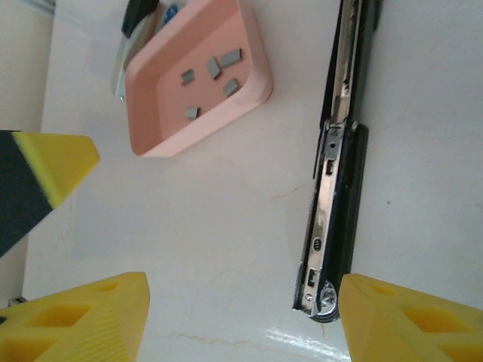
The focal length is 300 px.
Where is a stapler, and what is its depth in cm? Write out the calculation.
Pixel: (336, 188)
Endpoints: (315, 156), (364, 163)
Apparent size = sqrt((364 - 315)^2 + (163 - 156)^2) = 49 px
Real size ≈ 3.6 cm
Depth = focal length * real size / apparent size = 300 * 3.6 / 49 = 22.0 cm
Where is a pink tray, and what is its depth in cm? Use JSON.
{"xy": [253, 83], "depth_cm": 25.1}
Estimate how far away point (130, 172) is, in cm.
41.8
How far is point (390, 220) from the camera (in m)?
0.206
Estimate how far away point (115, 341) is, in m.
0.071
